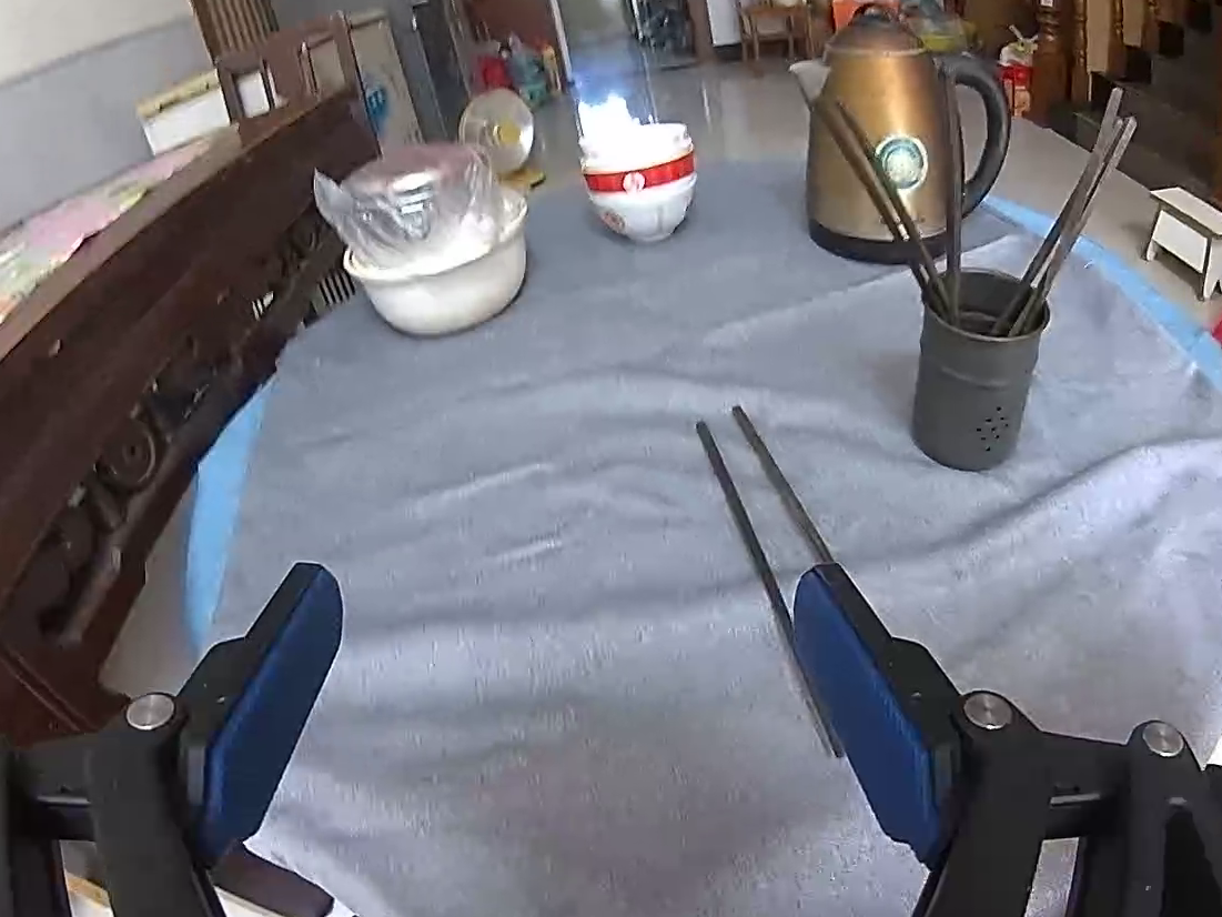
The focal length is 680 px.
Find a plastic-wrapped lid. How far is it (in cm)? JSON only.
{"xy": [425, 208], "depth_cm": 55.1}
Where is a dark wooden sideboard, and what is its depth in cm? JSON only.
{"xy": [54, 407], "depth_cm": 38.8}
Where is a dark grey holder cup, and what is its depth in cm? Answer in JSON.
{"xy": [973, 378], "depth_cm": 32.5}
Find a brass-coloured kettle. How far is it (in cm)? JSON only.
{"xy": [875, 67], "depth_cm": 48.9}
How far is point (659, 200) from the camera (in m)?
0.64
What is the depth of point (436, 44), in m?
2.88
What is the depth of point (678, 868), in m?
0.22
